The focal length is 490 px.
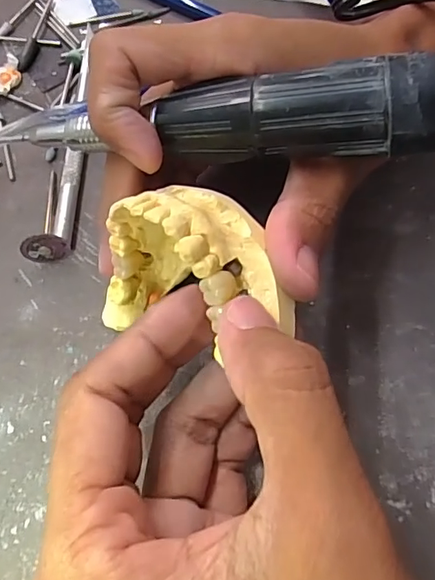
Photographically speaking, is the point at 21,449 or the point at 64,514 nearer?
the point at 64,514

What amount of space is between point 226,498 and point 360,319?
81mm

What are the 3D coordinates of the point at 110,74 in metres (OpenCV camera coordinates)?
(-0.032, -0.065, 0.138)

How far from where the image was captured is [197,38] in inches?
5.58

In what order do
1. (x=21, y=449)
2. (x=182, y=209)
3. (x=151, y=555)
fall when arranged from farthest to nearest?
(x=21, y=449)
(x=182, y=209)
(x=151, y=555)

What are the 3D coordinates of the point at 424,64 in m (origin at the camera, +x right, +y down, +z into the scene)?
(0.056, -0.061, 0.124)

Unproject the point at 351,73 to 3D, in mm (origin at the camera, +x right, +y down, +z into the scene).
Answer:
(38, -62, 131)

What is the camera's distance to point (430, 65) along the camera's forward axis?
0.124 m

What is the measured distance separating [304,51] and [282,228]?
0.062m

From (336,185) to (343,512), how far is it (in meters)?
0.088

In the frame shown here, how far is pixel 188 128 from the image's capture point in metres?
0.148

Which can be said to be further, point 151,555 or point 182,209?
point 182,209

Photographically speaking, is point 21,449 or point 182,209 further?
point 21,449

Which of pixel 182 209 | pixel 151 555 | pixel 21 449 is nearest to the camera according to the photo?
pixel 151 555

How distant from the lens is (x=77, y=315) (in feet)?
0.648

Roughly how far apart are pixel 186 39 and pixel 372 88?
0.193ft

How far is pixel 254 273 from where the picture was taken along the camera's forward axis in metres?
0.143

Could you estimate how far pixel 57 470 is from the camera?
125mm

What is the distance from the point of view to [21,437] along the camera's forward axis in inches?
7.18

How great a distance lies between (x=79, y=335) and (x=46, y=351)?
1.3cm

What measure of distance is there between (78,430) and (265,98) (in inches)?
3.99

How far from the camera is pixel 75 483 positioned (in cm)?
12.2

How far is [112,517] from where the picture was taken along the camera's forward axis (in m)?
0.119
